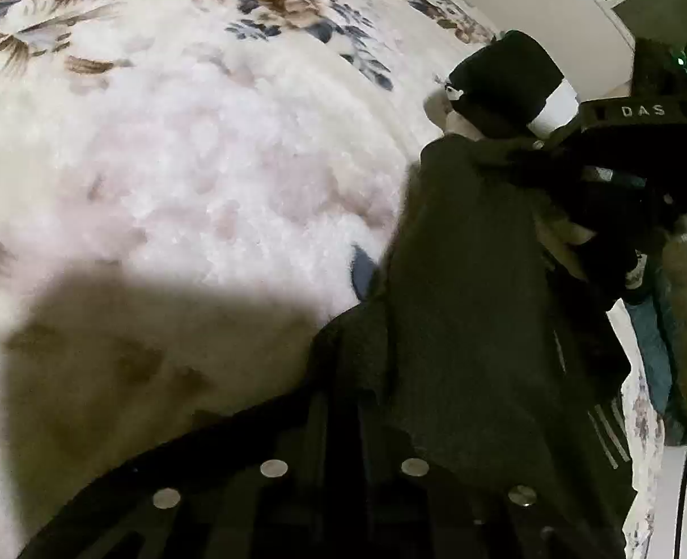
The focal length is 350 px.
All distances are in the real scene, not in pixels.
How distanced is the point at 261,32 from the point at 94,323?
0.187 metres

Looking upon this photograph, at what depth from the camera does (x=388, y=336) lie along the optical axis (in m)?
0.141

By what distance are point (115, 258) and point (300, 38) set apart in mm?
184

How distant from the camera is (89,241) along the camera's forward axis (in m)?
0.085

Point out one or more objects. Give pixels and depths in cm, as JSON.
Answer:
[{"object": "white floral blanket", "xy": [155, 163], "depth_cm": 10.6}]

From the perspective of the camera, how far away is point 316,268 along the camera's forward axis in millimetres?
135

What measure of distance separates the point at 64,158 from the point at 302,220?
0.099m

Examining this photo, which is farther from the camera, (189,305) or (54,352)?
(189,305)

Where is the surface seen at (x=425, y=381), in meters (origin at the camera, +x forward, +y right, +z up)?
(0.141, 0.036, -0.044)

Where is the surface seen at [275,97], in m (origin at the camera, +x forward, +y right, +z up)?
(0.152, -0.034, 0.092)

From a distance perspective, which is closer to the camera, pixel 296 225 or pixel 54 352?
pixel 54 352

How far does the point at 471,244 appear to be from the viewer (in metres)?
0.185

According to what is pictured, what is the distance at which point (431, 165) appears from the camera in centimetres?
20.1

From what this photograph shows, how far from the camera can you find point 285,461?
0.078 metres

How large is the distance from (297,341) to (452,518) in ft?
0.278

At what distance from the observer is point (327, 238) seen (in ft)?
0.469

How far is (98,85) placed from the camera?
101mm

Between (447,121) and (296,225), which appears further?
(447,121)
